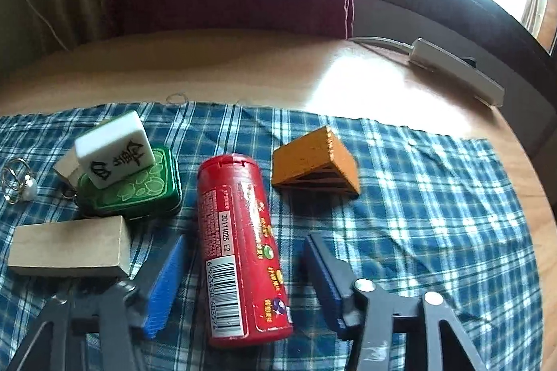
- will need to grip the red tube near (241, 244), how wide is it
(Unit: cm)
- About 3.5 cm across.
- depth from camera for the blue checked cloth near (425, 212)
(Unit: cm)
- Looks like 14.5 cm.
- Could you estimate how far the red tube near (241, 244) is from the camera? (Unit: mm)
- About 102 mm from the camera.
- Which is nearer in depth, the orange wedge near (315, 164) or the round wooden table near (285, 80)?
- It's the orange wedge.
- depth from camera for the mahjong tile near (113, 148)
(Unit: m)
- The mahjong tile near (113, 148) sits about 0.113 m away.
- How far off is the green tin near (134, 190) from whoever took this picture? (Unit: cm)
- That's 12.7 cm.
